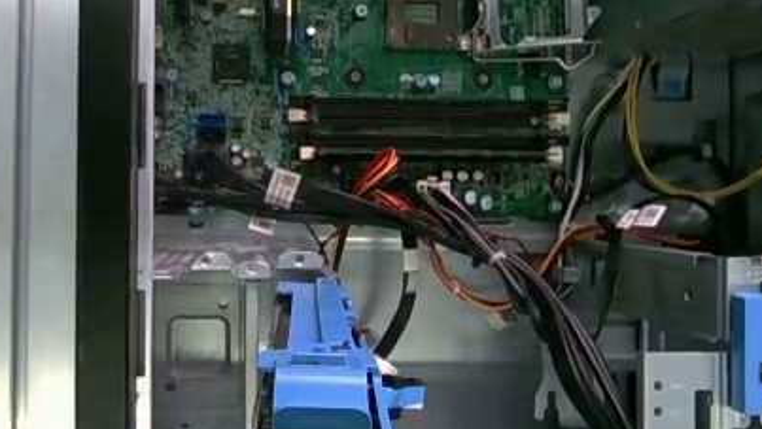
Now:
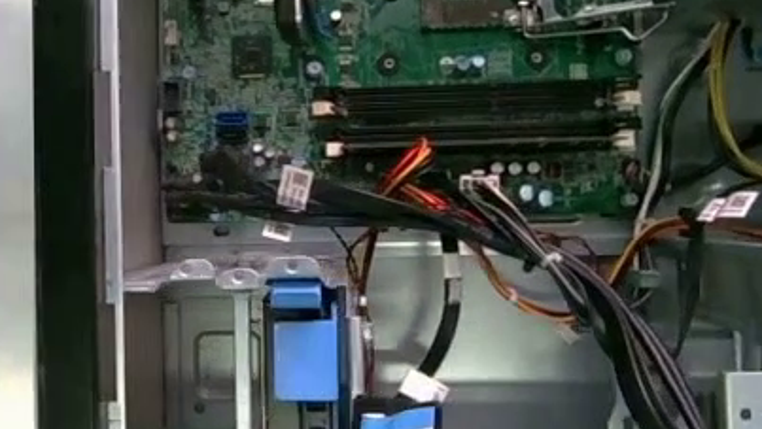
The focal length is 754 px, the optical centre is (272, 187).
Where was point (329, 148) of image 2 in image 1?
[303, 151]
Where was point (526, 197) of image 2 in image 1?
[470, 201]
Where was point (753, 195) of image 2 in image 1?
[662, 208]
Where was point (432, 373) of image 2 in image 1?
[385, 355]
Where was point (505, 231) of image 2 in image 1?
[458, 231]
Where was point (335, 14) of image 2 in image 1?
[310, 29]
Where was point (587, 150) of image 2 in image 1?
[522, 161]
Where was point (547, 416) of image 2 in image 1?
[478, 392]
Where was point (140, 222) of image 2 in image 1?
hidden
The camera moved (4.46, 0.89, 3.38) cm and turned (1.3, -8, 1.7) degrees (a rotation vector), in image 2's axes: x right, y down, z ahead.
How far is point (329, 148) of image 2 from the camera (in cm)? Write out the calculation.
Match in image 1: (303, 151)
Lens distortion: small
Corrected for the turn = (303, 151) rotated by (-1.3, 8, -1.7) degrees = (409, 165)
Parallax in x = 409 - 329 = 80 px
Pixels from centre = 409 - 272 = 137 px
Depth = (focal length · move right - pixels from centre · move ahead) / parallax = (754 · 4.46 - 137 · 3.38) / 80 = (3362.84 - 463.06) / 80 = 2899.78 / 80 = 36.2 cm
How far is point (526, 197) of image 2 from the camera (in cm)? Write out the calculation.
Match in image 1: (470, 201)
Lens distortion: small
Corrected for the turn = (470, 201) rotated by (-1.3, 8, -1.7) degrees = (588, 211)
Parallax in x = 588 - 526 = 62 px
Pixels from centre = 588 - 272 = 316 px
Depth = (focal length · move right - pixels from centre · move ahead) / parallax = (754 · 4.46 - 316 · 3.38) / 62 = (3362.84 - 1068.08) / 62 = 2294.76 / 62 = 37.0 cm
